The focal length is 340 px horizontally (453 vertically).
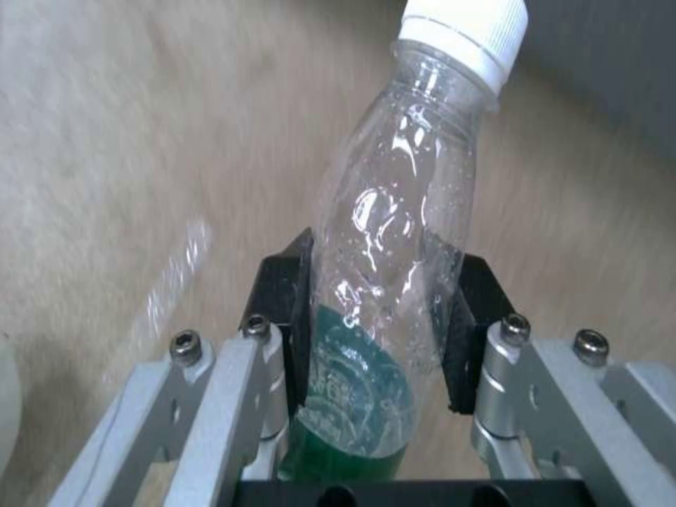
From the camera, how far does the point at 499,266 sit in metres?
0.391
